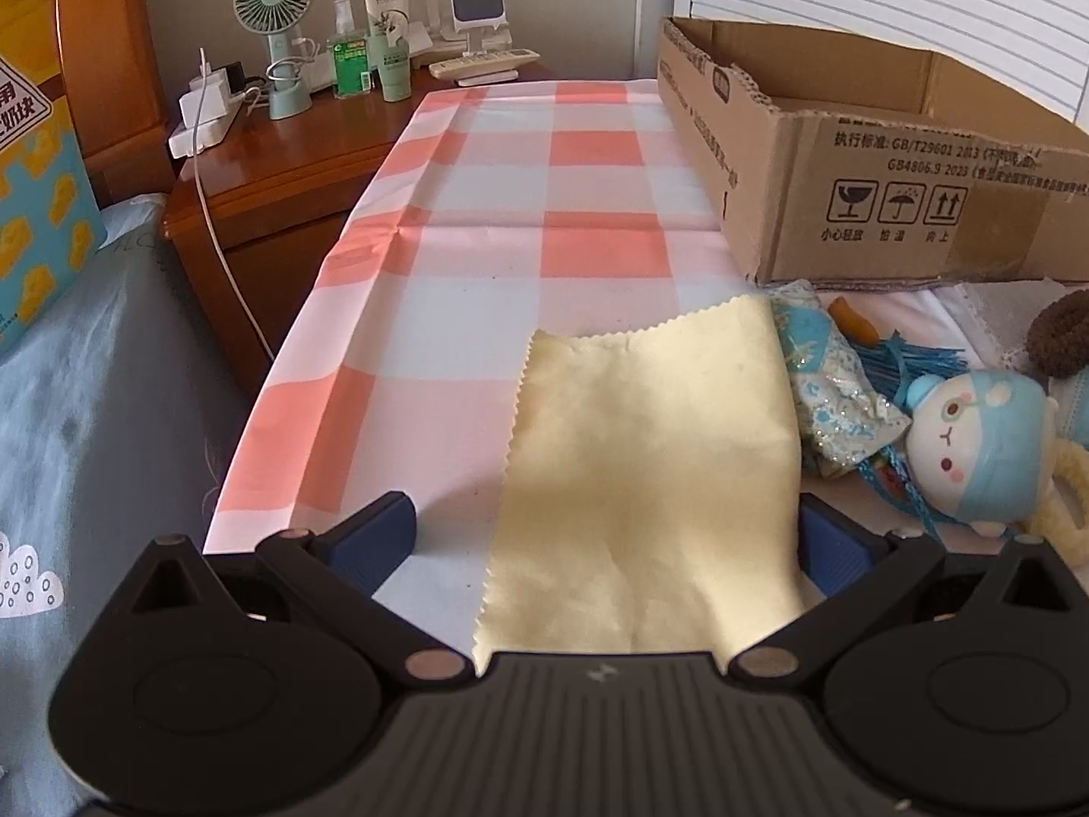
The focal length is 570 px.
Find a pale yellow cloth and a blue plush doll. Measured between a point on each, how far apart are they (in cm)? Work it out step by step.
Pale yellow cloth: at (645, 469), depth ~ 15.2 cm
Blue plush doll: at (977, 445), depth ~ 12.6 cm
Difference in the image plane ~ 8.9 cm
Depth difference = 15.2 - 12.6 = 2.6 cm
Total distance = sqrt(difference in the image plane**2 + depth difference**2) = sqrt(8.9**2 + 2.6**2) = 9.3 cm
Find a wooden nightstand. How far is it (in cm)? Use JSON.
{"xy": [289, 172], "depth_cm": 45.8}
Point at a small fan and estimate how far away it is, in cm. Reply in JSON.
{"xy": [276, 31], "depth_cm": 51.8}
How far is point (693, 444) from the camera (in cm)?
15.3
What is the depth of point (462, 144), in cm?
33.5
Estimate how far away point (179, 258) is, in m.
0.443
